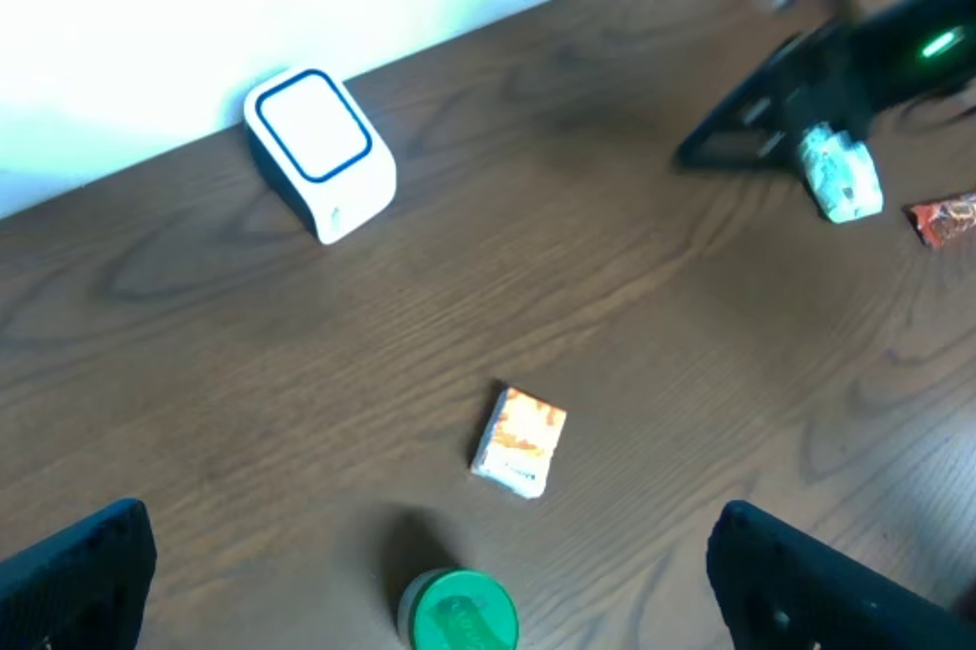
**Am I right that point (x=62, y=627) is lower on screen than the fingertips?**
yes

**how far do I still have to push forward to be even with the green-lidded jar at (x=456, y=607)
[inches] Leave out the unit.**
6.9

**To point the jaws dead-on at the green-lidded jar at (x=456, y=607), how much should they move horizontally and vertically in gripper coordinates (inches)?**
right by 0.7; down by 9.4

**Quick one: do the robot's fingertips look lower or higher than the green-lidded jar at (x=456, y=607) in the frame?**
higher

